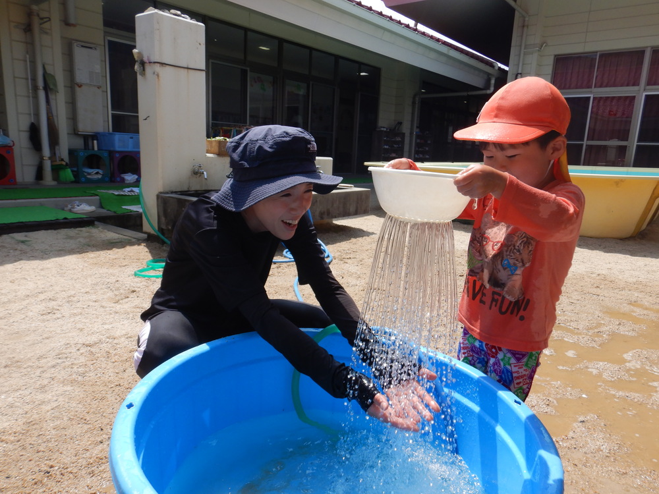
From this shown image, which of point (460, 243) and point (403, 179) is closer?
point (403, 179)

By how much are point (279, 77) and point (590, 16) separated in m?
5.92

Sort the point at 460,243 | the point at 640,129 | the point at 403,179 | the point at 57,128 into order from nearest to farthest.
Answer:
1. the point at 403,179
2. the point at 460,243
3. the point at 57,128
4. the point at 640,129

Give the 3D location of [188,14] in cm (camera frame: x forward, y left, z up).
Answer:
(745, 235, 389)

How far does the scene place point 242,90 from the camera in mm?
8531

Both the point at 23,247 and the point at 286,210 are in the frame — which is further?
the point at 23,247

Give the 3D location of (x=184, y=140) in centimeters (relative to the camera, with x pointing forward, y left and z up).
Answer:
(404, 131, 96)

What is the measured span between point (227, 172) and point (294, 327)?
136 inches

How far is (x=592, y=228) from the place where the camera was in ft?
18.5

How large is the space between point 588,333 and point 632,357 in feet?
1.00

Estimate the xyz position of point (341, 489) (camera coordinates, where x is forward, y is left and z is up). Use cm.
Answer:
(144, -4, -78)

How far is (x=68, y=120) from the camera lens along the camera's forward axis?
6.43 m

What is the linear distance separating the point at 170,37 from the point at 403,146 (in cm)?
924

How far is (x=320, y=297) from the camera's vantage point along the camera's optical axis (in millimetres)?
1680

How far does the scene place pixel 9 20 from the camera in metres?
5.64

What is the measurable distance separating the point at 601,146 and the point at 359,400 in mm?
9286

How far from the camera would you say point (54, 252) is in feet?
11.8

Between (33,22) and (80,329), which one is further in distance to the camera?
(33,22)

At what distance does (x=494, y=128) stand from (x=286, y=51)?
908 cm

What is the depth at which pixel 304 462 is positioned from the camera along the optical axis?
5.18 ft

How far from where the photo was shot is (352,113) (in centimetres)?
1110

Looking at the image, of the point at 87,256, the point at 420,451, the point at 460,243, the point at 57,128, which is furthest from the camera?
the point at 57,128

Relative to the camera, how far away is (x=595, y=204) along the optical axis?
555 cm
